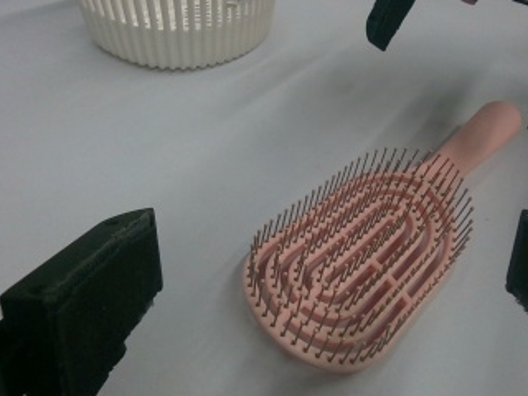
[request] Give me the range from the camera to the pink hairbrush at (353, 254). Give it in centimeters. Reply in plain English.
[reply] The distance from the camera to the pink hairbrush at (353, 254) is 16.9 cm.
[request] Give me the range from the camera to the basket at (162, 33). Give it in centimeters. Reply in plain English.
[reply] The distance from the camera to the basket at (162, 33) is 23.1 cm.
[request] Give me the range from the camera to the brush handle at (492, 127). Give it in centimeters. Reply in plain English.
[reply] The distance from the camera to the brush handle at (492, 127) is 23.2 cm.
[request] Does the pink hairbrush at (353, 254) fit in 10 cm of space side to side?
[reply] Yes.
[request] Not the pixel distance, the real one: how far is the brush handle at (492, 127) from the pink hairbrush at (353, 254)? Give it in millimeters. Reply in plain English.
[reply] Measured in 3D, the distance from the brush handle at (492, 127) to the pink hairbrush at (353, 254) is 139 mm.
